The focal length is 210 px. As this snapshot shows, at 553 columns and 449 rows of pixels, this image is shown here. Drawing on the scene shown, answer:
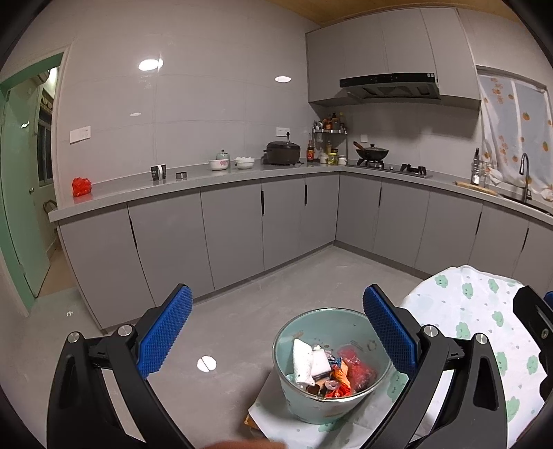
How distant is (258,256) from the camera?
1415mm

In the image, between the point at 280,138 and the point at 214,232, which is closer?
the point at 214,232

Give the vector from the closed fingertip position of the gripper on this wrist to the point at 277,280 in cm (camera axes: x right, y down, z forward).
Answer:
(0.4, 34.7, 138.1)

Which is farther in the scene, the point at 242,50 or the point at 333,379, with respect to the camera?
the point at 242,50

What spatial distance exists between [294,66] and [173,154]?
1.55 meters

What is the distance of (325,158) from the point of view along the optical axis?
193.7 centimetres

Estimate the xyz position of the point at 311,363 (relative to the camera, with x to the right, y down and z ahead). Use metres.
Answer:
(0.070, 0.274, 0.363)

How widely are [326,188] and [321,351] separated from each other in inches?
56.73

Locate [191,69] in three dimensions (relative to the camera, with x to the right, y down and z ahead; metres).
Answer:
(-0.658, -1.220, 1.213)

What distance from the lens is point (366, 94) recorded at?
1.69 meters

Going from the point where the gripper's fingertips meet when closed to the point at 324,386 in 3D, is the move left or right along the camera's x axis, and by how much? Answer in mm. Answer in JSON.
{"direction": "right", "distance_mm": 91}

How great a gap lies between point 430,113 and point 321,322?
6.736 ft

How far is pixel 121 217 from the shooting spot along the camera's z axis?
2.616ft

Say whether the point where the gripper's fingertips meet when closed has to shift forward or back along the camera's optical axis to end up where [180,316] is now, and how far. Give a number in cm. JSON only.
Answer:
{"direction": "back", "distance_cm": 3.5}

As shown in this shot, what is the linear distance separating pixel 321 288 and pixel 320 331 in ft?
3.38

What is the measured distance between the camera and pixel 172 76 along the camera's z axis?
114.5cm

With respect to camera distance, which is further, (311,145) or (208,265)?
(311,145)

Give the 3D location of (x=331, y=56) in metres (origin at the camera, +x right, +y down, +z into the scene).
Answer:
(0.561, -1.752, 1.613)

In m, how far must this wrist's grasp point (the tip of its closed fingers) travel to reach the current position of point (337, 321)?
0.35

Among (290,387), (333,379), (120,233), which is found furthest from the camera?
(120,233)

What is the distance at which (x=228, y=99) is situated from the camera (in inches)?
58.85

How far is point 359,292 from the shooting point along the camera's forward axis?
1342 millimetres

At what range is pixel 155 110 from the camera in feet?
3.85

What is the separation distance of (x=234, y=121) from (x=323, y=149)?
3.542ft

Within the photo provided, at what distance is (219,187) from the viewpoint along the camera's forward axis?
1.10 metres

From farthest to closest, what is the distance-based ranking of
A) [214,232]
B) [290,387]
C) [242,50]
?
[242,50]
[214,232]
[290,387]

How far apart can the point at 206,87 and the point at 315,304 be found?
69.87 inches
